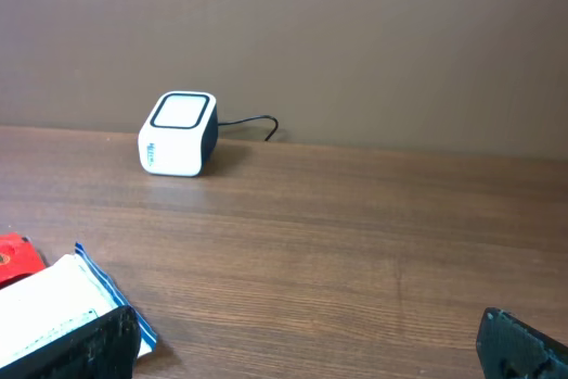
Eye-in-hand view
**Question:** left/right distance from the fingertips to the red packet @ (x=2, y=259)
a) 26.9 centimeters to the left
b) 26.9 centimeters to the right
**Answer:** a

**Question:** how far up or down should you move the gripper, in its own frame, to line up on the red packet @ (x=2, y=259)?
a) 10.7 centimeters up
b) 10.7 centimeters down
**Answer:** b

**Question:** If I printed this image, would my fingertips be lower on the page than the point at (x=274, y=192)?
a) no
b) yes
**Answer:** b

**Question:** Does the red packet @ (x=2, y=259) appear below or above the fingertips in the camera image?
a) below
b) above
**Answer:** b

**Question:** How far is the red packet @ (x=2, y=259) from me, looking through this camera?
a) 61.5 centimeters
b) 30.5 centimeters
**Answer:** b

